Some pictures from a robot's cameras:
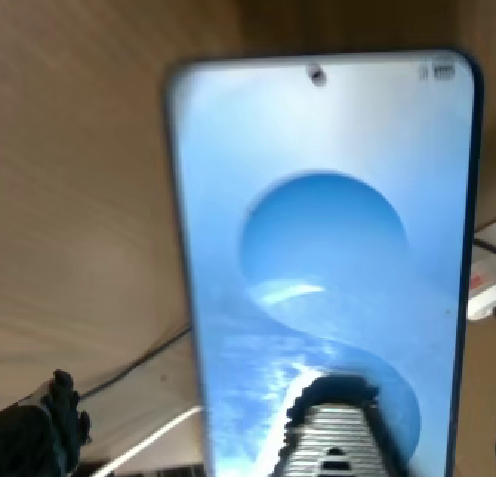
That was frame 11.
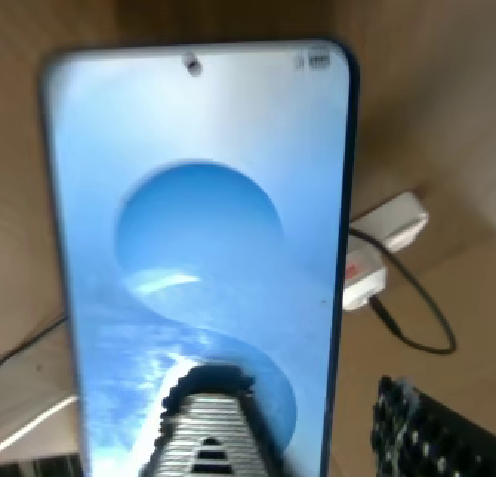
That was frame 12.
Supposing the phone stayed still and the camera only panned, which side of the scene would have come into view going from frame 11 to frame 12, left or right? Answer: Right.
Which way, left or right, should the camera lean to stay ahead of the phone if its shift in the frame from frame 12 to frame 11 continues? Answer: Right.
